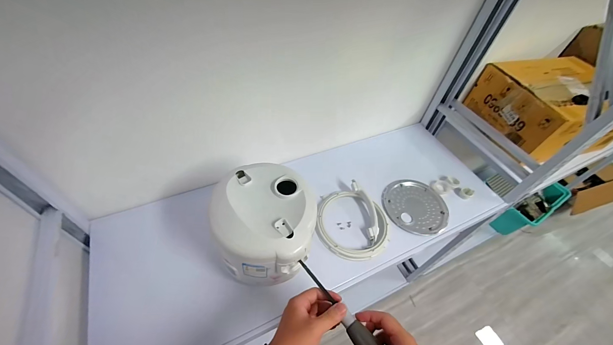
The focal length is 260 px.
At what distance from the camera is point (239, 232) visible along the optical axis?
0.439m

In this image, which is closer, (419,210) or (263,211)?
(263,211)

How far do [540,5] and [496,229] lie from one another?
1311 mm

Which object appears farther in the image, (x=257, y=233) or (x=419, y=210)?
(x=419, y=210)

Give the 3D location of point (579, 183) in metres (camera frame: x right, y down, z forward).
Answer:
(2.139, 0.088, 2.031)

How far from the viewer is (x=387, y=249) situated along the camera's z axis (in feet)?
2.277

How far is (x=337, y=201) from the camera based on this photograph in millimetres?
733

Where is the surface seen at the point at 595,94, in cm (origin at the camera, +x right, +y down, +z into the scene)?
(66.0, -17.7, 59.2)

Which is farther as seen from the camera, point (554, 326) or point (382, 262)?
point (554, 326)

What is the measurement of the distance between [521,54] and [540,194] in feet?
3.707

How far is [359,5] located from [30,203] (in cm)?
92.3

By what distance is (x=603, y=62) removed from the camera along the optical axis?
56.2 centimetres

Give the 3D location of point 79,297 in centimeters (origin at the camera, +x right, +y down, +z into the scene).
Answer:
(-53.1, 29.3, 60.7)

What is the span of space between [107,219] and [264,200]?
0.453m

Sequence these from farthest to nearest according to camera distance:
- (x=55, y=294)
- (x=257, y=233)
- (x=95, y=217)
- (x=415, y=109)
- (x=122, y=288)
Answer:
(x=415, y=109) > (x=95, y=217) > (x=122, y=288) > (x=55, y=294) > (x=257, y=233)

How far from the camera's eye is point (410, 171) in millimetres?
1122

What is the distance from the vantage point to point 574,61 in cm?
106.2

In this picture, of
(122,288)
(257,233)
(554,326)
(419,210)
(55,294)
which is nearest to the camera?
(257,233)

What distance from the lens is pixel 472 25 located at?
749mm

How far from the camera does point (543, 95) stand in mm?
874

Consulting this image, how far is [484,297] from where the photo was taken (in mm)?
1688

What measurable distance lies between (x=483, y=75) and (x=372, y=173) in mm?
571

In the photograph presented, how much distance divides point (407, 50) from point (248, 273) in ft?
2.495
